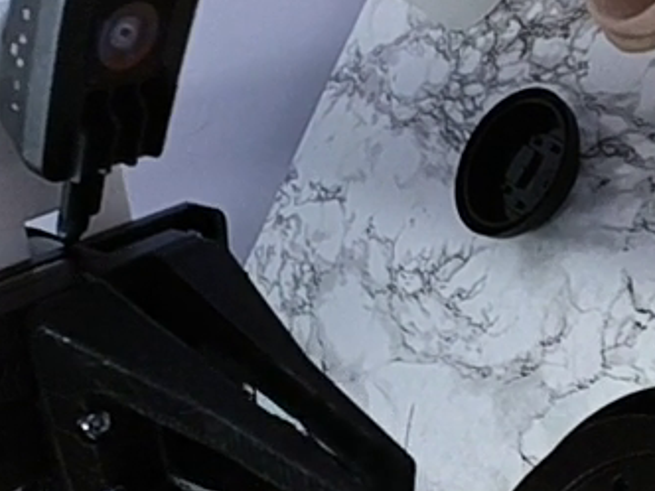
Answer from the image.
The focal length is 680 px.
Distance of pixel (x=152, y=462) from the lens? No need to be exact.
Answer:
Approximately 152 millimeters.
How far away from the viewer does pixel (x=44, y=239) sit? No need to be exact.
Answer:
Approximately 164 millimeters.
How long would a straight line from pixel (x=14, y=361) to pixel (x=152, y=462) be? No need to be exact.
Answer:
Approximately 41 millimeters.
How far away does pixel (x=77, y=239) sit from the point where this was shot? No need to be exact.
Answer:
Approximately 166 millimeters.
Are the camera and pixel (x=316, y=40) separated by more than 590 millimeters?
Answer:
Yes.
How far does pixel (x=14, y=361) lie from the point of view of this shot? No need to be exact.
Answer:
Approximately 133 millimeters.
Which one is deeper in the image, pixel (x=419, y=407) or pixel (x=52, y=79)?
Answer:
Pixel (x=419, y=407).
